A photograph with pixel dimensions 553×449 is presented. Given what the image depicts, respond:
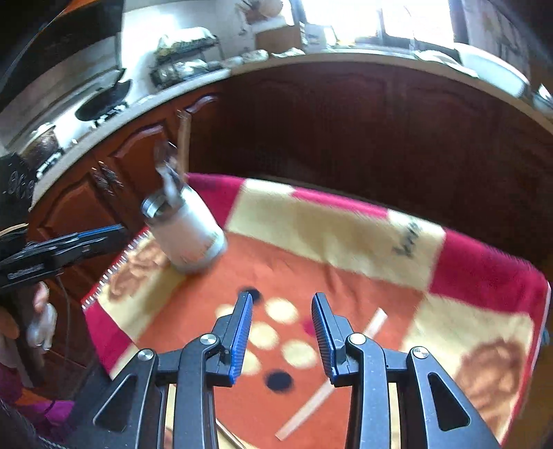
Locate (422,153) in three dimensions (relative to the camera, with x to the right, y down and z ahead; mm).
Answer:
(589, -377, 665)

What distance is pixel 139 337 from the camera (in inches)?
10.74

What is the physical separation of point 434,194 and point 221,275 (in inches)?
37.31

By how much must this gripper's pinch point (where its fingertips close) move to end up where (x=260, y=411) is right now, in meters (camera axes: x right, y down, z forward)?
(-0.022, 0.155, 0.061)

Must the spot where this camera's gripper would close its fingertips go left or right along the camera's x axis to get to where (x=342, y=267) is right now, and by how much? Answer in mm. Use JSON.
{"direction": "right", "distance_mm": 87}

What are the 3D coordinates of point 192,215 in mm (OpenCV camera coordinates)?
(-122, -42, 284)

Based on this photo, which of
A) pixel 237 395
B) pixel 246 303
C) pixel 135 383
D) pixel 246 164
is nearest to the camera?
pixel 135 383

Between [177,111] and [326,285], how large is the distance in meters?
0.95

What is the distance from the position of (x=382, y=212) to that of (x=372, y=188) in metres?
0.80

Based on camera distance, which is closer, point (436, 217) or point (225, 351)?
point (225, 351)

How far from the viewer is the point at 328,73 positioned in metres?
0.64

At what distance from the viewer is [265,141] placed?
111.3cm

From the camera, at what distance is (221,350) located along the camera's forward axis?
7.8 cm

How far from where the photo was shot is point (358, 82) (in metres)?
0.60

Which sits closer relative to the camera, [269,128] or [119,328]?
[119,328]

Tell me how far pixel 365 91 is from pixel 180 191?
2.594ft

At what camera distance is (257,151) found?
1.20 meters

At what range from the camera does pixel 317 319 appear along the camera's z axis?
0.10m

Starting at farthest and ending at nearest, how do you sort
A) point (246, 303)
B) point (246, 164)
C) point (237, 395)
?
point (246, 164)
point (237, 395)
point (246, 303)

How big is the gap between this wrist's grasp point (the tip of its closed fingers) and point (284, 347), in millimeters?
141

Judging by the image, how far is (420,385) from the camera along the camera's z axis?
0.05 meters

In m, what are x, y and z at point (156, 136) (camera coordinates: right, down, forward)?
(-0.517, -0.463, 0.710)

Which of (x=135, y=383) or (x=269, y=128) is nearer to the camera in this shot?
(x=135, y=383)

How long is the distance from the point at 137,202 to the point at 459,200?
1411 millimetres

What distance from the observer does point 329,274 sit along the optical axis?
0.29 m

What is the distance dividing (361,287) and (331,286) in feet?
0.13

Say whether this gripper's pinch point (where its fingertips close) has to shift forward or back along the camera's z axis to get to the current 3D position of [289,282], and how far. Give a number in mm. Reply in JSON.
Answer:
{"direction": "forward", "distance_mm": 168}
